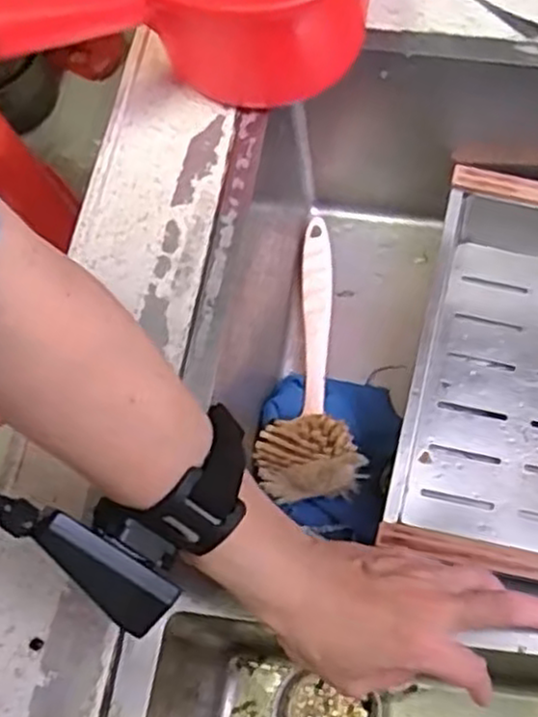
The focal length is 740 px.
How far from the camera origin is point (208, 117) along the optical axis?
54.4cm

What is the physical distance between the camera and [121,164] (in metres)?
0.53

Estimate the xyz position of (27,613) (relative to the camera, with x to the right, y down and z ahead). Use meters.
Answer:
(-0.128, 0.140, 0.411)

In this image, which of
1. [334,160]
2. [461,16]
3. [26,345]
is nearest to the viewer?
[26,345]

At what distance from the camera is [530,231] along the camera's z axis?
0.66m

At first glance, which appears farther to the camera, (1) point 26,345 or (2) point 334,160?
(2) point 334,160

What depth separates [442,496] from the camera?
60.1cm

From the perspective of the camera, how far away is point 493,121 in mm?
596

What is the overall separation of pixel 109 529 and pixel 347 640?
0.13 m

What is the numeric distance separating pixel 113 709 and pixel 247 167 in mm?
352

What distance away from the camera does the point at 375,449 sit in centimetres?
60.2

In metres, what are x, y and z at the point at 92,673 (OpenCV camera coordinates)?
(-0.091, 0.169, 0.395)

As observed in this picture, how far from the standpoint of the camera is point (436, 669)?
35.7 cm

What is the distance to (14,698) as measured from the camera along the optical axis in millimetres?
395

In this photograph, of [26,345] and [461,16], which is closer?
[26,345]

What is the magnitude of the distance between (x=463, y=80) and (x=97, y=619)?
456 mm

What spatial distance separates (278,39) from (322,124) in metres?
0.17

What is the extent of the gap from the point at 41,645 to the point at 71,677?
0.080ft

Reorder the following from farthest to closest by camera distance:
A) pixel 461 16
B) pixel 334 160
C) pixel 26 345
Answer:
pixel 334 160, pixel 461 16, pixel 26 345

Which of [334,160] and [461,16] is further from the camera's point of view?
[334,160]

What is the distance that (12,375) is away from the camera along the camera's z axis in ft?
0.92

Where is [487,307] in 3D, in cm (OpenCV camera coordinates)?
(20.6, -4.5, 66.9)

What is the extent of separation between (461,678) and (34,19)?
16.62 inches
